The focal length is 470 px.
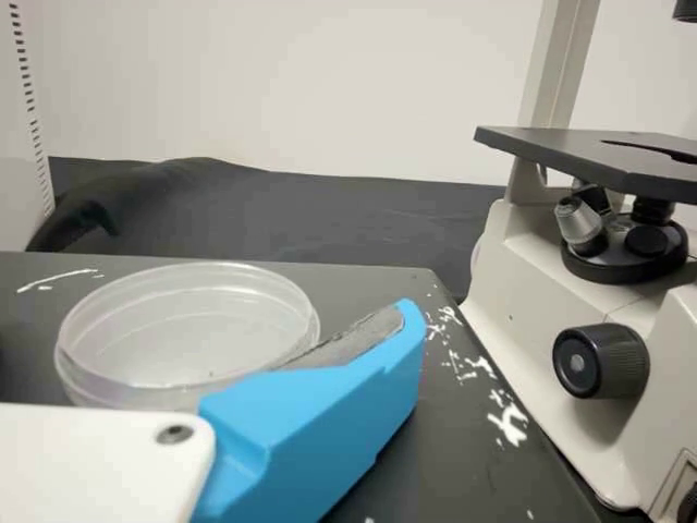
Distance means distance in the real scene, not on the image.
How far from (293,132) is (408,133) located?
10.26 inches

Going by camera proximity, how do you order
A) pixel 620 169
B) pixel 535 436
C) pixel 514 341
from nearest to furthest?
pixel 535 436
pixel 620 169
pixel 514 341

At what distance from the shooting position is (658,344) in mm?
282

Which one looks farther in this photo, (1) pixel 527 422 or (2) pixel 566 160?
(2) pixel 566 160

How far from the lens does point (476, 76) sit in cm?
101.1

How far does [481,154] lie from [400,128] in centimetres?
19.6

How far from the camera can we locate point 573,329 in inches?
12.26

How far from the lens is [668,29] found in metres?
0.916

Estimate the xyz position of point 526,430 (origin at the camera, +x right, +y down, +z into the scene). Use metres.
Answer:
(0.060, 0.057, 0.161)

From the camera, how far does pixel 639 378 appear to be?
0.948 ft

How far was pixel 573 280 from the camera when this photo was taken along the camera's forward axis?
0.367 meters

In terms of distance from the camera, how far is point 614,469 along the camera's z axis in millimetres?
312

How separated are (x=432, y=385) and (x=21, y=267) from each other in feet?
0.710

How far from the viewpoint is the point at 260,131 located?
108.2cm

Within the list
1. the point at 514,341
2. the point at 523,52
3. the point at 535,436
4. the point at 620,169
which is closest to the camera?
the point at 535,436

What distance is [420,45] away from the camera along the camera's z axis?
3.244ft

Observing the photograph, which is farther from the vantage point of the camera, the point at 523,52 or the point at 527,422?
the point at 523,52

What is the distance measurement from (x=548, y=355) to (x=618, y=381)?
3.69 inches

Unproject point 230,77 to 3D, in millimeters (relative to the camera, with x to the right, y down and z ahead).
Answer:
(-259, -397, 1038)

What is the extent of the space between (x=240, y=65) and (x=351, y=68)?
0.784 ft

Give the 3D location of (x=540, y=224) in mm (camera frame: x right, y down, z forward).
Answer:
(185, -34, 460)

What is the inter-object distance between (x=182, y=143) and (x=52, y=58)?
30.9cm

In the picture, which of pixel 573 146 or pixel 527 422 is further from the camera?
pixel 573 146
